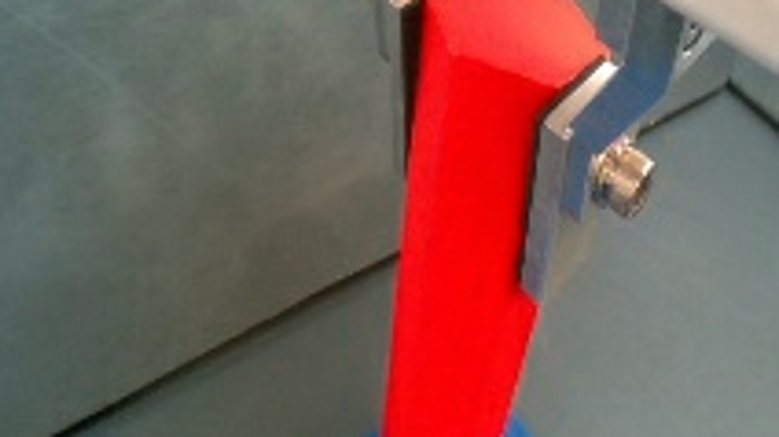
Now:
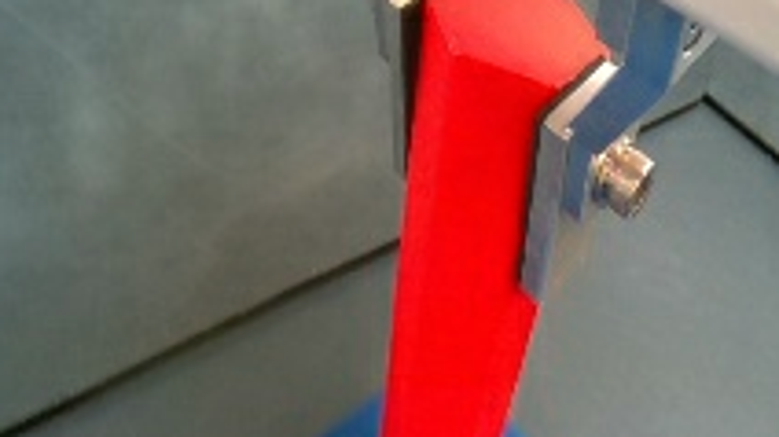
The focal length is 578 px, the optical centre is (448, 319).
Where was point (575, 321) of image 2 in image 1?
[594, 322]
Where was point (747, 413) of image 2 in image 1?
[764, 416]
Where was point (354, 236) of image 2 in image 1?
[377, 240]
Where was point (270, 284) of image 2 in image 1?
[296, 290]
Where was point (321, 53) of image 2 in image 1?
[344, 60]
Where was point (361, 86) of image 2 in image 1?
[384, 91]
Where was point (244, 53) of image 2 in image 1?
[269, 64]
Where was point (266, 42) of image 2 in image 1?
[291, 52]
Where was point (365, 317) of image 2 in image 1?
[389, 320]
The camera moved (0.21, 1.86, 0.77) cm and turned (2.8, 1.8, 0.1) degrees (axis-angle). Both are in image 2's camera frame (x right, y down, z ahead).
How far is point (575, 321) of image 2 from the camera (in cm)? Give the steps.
Same point in image 1: (594, 322)
Lens distortion: small
With the camera's turn undone = (594, 322) rotated by (-2.8, -1.8, -0.1) degrees = (575, 350)
Shift in y = 350 - 321 = 29 px
Pixels from centre = 350 - 319 = 31 px
Depth = (focal length * move down - pixels from centre * move ahead) / shift = (578 * 1.86 - 31 * 0.77) / 29 = (1075.08 - 23.87) / 29 = 1051.21 / 29 = 36.2 cm
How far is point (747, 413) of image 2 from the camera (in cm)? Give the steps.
Same point in image 1: (764, 416)
Lens distortion: small, but non-square pixels can throw off triangulation
Depth: about 33.6 cm
